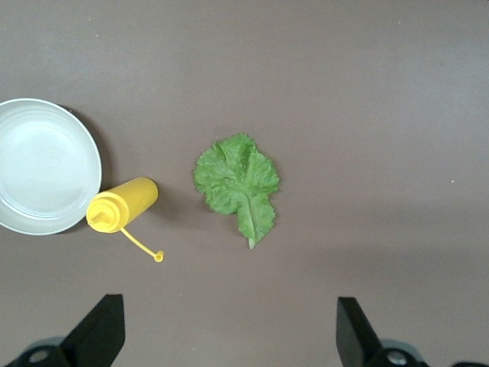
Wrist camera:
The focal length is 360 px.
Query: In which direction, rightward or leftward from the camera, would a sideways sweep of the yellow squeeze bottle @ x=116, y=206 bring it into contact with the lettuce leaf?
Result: Rightward
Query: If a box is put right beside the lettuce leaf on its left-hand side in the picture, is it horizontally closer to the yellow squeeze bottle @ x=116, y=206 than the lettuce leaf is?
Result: Yes
